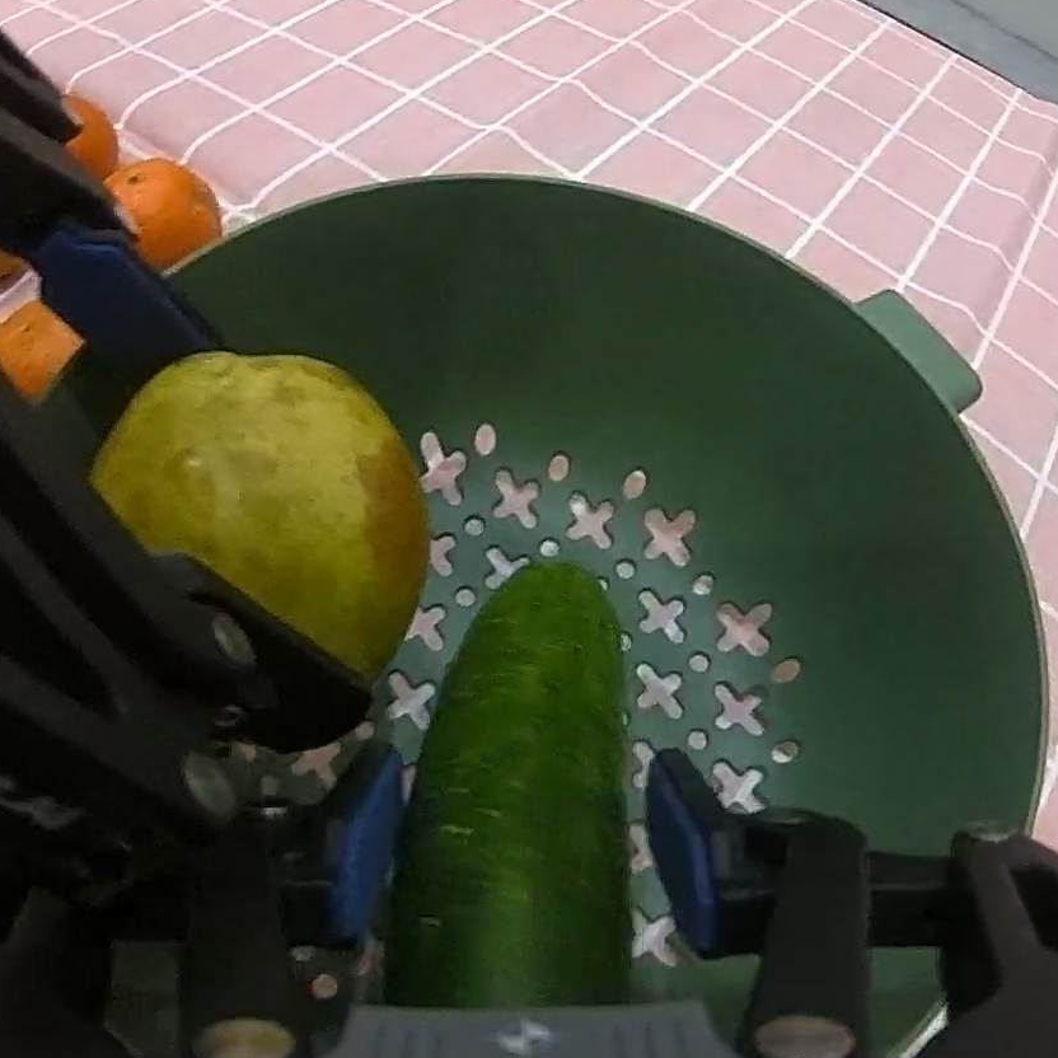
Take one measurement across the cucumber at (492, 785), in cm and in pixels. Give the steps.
Physical size: about 3.0 cm
Opposite edges: (415, 785), (622, 785)
Size in pixels = 622 - 415 = 207 px
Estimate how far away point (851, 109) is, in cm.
36.5
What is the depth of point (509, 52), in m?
0.352
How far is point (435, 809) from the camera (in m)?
0.127
